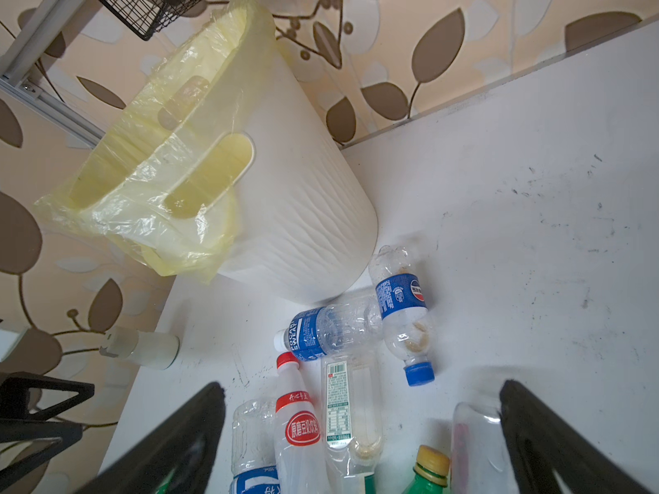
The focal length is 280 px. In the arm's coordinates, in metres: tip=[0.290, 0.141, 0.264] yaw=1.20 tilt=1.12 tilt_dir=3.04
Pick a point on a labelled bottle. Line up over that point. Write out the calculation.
Labelled bottle: at (351, 424)
Where the gripper would land: (482, 428)
Gap right in the picture ≈ -0.119 m
Gap up in the picture ≈ 0.002 m
Picture right, in the arm's axes = (cos(yaw), sin(yaw)) = (cos(1.20), sin(1.20)) = (0.362, 0.932)
Picture up, in the arm's axes = (-sin(yaw), cos(yaw)) = (-0.932, 0.362)
Move = gap right * picture right + gap up * picture up = -0.119 * (0.362, 0.932) + 0.002 * (-0.932, 0.362) = (-0.045, -0.110) m
New position = tip + move = (0.290, 0.141) + (-0.045, -0.110) = (0.245, 0.031) m
Length of the move = sqrt((-0.045)^2 + (-0.110)^2) = 0.119 m
Lined up to begin with (within 0.02 m)? 0.119 >= 0.02, so no
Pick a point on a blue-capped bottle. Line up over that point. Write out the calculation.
Blue-capped bottle: at (398, 290)
Where the gripper would land: (482, 428)
Gap right in the picture ≈ -0.055 m
Gap up in the picture ≈ 0.128 m
Picture right, in the arm's axes = (cos(yaw), sin(yaw)) = (cos(1.20), sin(1.20)) = (0.362, 0.932)
Picture up, in the arm's axes = (-sin(yaw), cos(yaw)) = (-0.932, 0.362)
Move = gap right * picture right + gap up * picture up = -0.055 * (0.362, 0.932) + 0.128 * (-0.932, 0.362) = (-0.139, -0.005) m
New position = tip + move = (0.290, 0.141) + (-0.139, -0.005) = (0.151, 0.136) m
Length of the move = sqrt((-0.139)^2 + (-0.005)^2) = 0.139 m
Lined up to begin with (within 0.02 m)? 0.139 >= 0.02, so no
